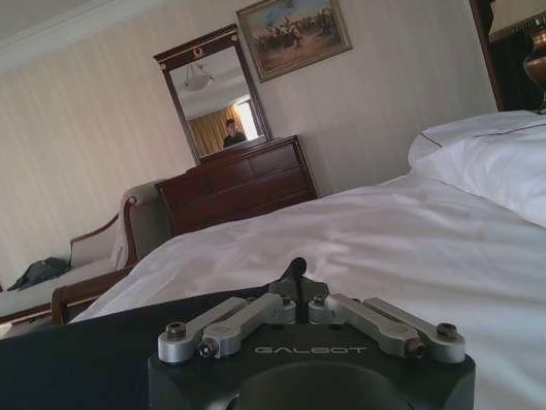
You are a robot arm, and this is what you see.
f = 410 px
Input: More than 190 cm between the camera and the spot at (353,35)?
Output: Yep
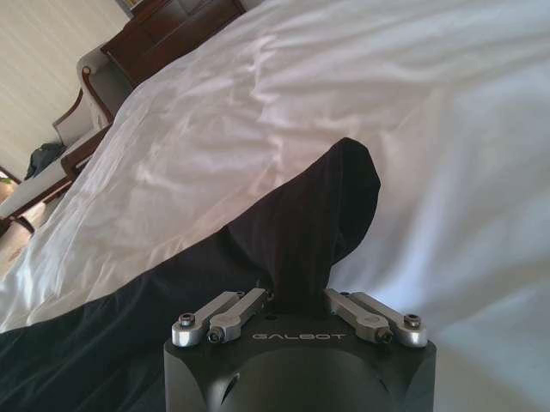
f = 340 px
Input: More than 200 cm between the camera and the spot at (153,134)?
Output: Nope
